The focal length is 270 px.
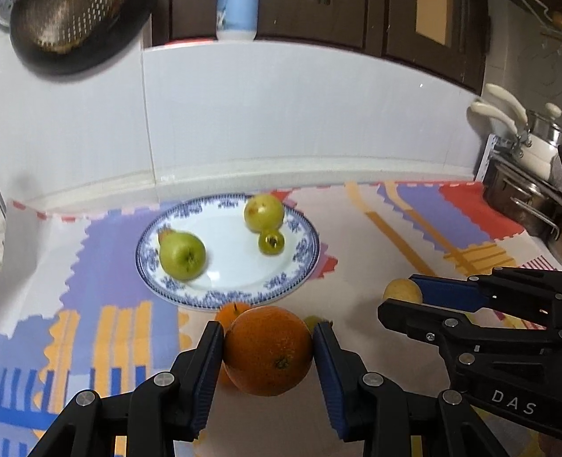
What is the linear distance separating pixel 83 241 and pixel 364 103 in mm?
489

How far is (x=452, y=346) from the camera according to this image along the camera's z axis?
92mm

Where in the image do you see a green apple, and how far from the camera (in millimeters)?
(182, 255), 251 millimeters

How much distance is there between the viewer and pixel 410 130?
464 mm

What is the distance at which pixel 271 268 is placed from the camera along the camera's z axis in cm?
29.3

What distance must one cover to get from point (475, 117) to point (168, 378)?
71.7cm

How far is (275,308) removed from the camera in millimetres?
115

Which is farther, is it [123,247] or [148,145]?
[148,145]

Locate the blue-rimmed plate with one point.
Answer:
(302, 263)

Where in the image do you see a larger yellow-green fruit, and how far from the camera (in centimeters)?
(264, 211), 32.5 centimeters

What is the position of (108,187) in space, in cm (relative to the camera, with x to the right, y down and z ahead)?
(-26.3, -7.0, 35.6)

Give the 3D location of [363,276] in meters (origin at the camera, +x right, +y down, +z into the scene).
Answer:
(0.094, 0.053, 0.297)

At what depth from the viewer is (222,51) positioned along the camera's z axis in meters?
0.31

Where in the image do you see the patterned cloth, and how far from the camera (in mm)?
(426, 223), 414 mm

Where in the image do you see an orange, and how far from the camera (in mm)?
(268, 350), 97 mm

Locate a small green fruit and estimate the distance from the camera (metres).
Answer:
(271,241), 0.303 metres

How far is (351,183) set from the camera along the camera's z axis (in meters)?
0.47

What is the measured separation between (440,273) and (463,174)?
1.311 ft

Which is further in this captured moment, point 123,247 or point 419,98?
point 419,98

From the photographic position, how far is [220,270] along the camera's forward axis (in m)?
0.29

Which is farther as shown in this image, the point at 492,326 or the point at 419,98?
the point at 419,98

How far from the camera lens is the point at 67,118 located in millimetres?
279

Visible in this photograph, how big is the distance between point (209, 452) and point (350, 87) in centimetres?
48.3
